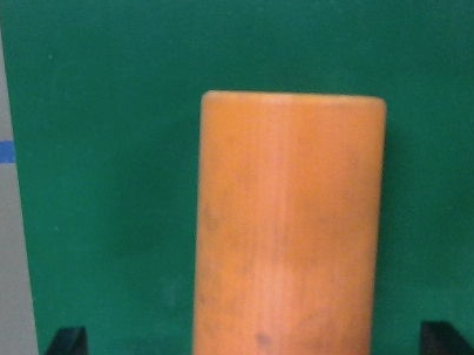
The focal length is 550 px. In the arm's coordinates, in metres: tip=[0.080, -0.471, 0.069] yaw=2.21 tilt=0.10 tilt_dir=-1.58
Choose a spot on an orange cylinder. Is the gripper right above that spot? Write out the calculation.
Orange cylinder: at (290, 161)
Spot straight below the gripper: (250, 336)
Gap right in the image ≈ 0.011 m
Gap up in the image ≈ 0.054 m
Image right, in the arm's axes = (cos(yaw), sin(yaw)) = (cos(2.21), sin(2.21)) = (-0.597, 0.803)
Image up, in the arm's axes = (-sin(yaw), cos(yaw)) = (-0.803, -0.597)
Move = gap right · image right + gap up · image up = 0.011 · (-0.597, 0.803) + 0.054 · (-0.803, -0.597) = (-0.050, -0.023) m
Target = tip + move = (0.080, -0.471) + (-0.050, -0.023) = (0.030, -0.494) m
Length of the move = √((-0.050)² + (-0.023)²) = 0.055 m
Lined up (within 0.02 m)? 0.055 ≥ 0.02, so no
